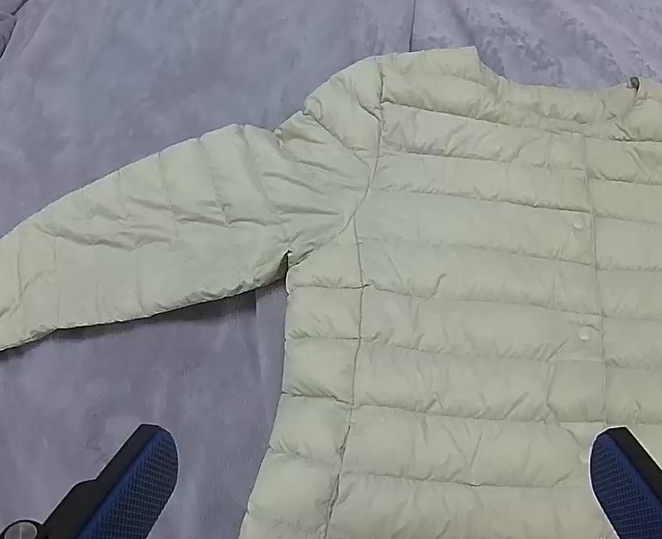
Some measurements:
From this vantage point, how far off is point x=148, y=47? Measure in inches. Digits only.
21.3
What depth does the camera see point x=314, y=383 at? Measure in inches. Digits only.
12.4
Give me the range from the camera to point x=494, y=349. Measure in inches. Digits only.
12.4
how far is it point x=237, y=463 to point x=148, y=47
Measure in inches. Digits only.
19.1
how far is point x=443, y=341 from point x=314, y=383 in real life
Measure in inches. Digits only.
3.5
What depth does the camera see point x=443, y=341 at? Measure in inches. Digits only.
12.7
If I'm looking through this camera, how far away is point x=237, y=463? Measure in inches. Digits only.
13.2
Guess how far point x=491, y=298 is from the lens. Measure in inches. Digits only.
13.2
